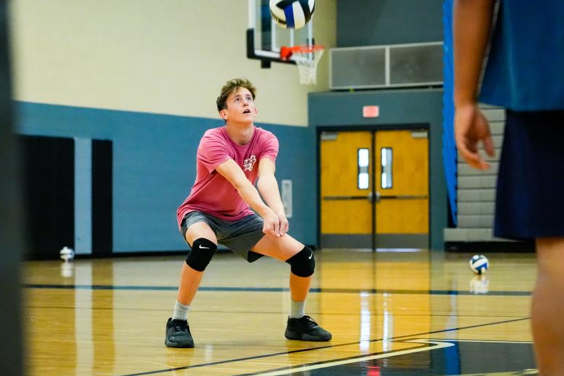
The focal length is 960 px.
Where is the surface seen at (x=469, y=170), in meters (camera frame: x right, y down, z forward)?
(3.38, -0.32, 17.35)

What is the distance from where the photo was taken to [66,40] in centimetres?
1375

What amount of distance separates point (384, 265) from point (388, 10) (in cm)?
770

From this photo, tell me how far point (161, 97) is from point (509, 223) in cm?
1399

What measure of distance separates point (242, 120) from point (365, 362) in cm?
149

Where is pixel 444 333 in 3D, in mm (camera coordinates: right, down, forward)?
(831, 745, 4922)

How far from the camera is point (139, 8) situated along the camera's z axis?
14.9 m

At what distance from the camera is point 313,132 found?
732 inches

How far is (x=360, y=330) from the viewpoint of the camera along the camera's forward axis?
17.0ft

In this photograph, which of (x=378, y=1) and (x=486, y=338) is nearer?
(x=486, y=338)

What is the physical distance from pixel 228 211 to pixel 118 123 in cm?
1032

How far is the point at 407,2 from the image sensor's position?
1855cm

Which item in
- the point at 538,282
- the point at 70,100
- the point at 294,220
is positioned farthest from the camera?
the point at 294,220

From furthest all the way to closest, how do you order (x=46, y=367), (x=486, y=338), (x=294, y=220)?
(x=294, y=220)
(x=486, y=338)
(x=46, y=367)

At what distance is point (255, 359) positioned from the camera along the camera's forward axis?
4055 millimetres

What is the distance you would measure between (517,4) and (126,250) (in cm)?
1374

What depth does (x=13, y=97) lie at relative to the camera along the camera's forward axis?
689 millimetres

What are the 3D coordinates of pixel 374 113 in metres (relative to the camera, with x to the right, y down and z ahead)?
(1.77, -1.42, 18.35)

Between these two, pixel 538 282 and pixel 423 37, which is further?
pixel 423 37

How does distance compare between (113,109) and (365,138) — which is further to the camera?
(365,138)

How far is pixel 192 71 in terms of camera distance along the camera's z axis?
15.8 meters

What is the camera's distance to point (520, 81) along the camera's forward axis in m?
1.76

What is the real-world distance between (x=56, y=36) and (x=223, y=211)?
31.0 ft
